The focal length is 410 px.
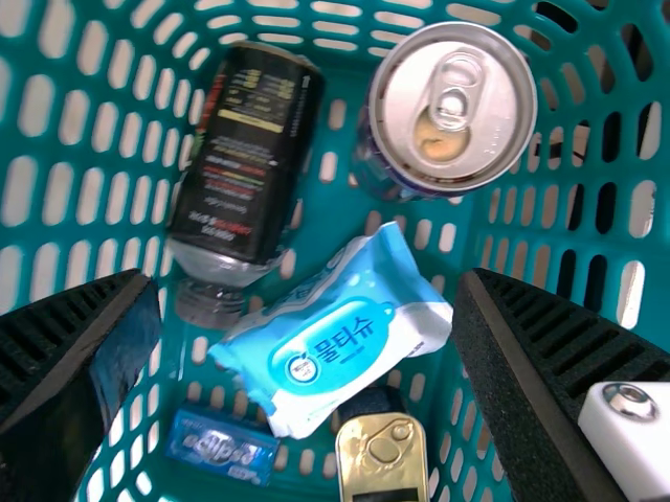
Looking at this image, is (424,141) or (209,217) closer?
(424,141)

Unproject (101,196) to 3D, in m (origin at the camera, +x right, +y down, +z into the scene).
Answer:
(-0.110, -0.023, 0.191)

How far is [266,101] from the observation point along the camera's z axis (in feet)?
0.72

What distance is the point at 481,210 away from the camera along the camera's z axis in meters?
0.28

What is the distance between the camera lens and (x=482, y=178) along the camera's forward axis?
13.9cm

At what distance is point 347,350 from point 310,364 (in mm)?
23

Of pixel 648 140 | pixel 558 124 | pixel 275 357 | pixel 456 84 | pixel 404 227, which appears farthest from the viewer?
pixel 404 227

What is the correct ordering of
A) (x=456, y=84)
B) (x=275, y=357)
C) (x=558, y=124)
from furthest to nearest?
1. (x=275, y=357)
2. (x=558, y=124)
3. (x=456, y=84)

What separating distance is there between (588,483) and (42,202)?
0.623ft

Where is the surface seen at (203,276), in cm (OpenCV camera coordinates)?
(-7.7, 1.9, 23.9)

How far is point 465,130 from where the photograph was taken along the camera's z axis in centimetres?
13.7

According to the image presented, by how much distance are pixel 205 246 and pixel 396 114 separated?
5.29 inches

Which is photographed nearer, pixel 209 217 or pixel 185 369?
pixel 209 217

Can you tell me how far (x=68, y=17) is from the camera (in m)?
0.16

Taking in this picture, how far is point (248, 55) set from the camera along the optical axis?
22.1 centimetres

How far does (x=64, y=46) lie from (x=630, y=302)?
0.24 metres

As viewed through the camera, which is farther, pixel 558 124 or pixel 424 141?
pixel 558 124

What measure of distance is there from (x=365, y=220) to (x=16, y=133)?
7.95 inches

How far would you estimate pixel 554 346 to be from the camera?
8.3cm

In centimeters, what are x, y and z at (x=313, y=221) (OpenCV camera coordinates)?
(-1.5, -1.7, 29.1)

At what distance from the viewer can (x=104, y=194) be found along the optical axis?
19.3cm

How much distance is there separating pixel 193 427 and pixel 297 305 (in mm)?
121

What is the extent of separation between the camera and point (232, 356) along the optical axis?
260 mm
